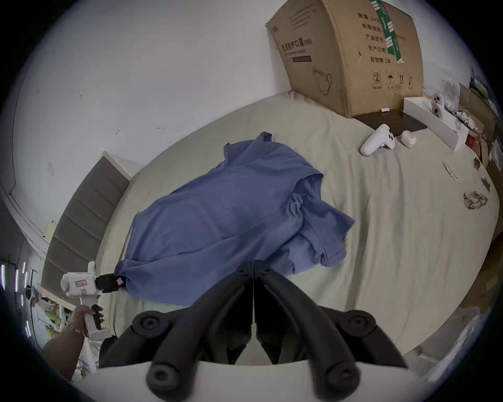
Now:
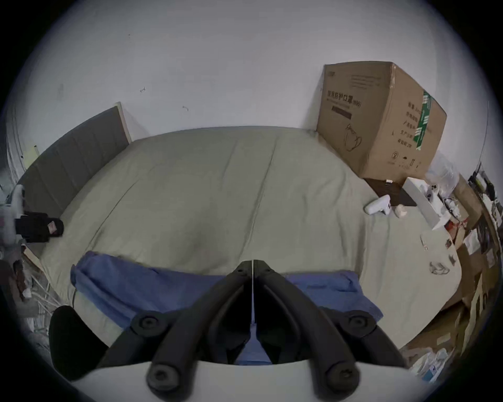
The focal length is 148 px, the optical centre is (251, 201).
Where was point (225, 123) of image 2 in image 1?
[202, 123]
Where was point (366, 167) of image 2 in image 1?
[350, 103]
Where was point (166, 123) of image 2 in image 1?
[152, 148]
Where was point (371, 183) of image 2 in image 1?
[364, 119]
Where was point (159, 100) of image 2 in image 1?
[136, 132]
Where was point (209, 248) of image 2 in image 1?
[194, 250]
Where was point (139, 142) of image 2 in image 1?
[137, 176]
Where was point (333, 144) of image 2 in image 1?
[311, 95]
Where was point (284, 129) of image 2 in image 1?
[258, 102]
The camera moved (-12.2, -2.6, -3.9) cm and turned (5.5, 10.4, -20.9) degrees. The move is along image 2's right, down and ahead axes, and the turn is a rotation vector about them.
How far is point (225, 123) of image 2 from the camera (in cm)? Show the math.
Match in image 1: (202, 123)
Lens distortion: too large to triangulate
Estimated depth ≈ 94.9 cm
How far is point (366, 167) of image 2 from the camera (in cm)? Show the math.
Match in image 1: (350, 103)
Lens distortion: too large to triangulate
Estimated depth ≈ 48.4 cm
